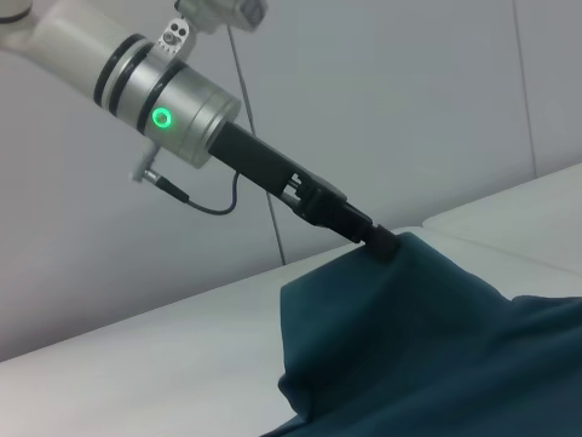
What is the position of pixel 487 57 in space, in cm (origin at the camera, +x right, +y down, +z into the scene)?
(27.0, -22.2, 100.7)

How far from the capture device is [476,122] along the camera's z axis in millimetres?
1023

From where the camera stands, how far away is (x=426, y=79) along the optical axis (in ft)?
3.23

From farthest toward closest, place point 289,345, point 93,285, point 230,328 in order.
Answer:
point 93,285
point 230,328
point 289,345

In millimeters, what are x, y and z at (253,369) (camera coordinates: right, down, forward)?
(-34, 137, 665)

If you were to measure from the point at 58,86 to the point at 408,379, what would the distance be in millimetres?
528

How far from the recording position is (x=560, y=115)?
106.3cm

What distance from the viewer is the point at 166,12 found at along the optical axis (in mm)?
862

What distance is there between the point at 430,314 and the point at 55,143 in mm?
499

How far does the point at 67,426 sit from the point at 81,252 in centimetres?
28.9

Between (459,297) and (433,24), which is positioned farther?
(433,24)

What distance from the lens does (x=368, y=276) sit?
0.57 meters

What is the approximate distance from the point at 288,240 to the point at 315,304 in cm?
39.2

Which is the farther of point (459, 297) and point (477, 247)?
point (477, 247)

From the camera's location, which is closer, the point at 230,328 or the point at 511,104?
the point at 230,328

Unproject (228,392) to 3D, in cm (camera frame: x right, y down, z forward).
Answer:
(-5.4, 15.0, 63.5)

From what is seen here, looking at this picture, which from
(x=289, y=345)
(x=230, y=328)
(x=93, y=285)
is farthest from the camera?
(x=93, y=285)

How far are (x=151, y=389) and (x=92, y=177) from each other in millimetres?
304

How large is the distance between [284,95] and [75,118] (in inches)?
10.06

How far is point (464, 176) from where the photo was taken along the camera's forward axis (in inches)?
40.69

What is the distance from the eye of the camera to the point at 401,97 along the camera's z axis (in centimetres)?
98.0

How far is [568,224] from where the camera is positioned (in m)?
0.83

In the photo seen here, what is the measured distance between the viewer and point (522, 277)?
72.0cm
